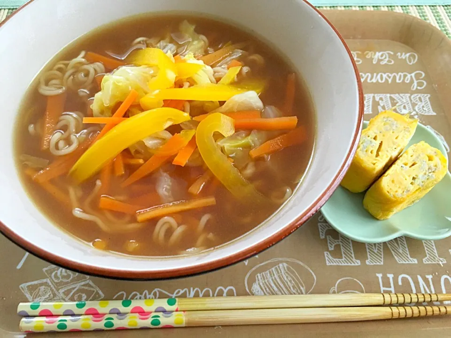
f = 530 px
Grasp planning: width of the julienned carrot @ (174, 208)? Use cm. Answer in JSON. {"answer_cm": 0.6}
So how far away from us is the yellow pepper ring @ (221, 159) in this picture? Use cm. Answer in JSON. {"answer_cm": 26.2}
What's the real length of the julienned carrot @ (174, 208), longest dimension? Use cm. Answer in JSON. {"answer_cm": 4.0}
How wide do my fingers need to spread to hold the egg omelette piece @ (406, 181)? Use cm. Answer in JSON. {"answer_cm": 2.2}
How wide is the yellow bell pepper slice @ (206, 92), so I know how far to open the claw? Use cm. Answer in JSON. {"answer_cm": 0.8}
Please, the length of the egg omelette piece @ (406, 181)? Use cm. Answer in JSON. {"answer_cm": 4.7}
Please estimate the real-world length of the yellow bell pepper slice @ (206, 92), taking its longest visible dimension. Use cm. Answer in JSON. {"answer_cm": 6.2}
